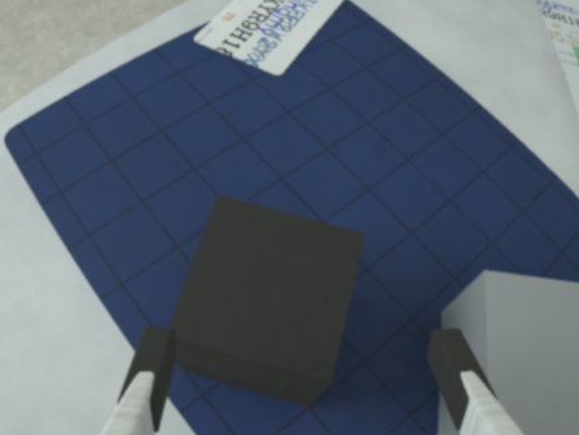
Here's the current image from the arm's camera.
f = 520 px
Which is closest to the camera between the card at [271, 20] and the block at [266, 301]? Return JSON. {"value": "block"}
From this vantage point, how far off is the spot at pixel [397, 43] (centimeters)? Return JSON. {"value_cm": 28.0}
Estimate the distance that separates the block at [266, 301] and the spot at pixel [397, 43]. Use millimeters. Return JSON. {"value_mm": 192}
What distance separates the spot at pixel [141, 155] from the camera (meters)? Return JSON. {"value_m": 0.228}
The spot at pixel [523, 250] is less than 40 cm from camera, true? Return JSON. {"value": true}
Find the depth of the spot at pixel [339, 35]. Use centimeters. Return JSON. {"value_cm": 27.9}
